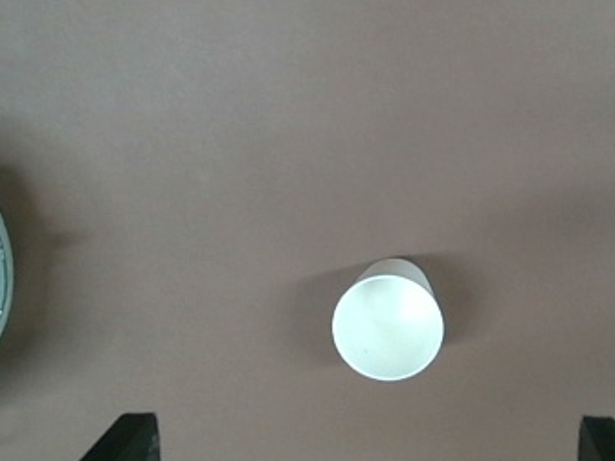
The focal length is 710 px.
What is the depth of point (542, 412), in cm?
59.2
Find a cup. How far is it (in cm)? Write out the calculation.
Location: (390, 324)
Edges: (350, 365), (429, 285)
Size in pixels = √((429 - 350)² + (365 - 285)²) = 112 px
Actual size ≈ 7.7 cm
Distance = focal length × actual size / size in pixels = 710 × 7.7 / 112 = 48.8 cm
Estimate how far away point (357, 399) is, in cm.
58.9
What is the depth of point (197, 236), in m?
0.566
